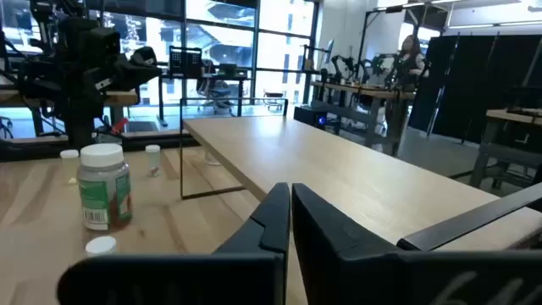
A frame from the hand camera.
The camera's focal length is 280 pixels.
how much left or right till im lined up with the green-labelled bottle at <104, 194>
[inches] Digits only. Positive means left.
9.0
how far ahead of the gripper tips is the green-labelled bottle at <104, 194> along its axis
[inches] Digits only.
8.8
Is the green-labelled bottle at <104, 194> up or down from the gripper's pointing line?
down
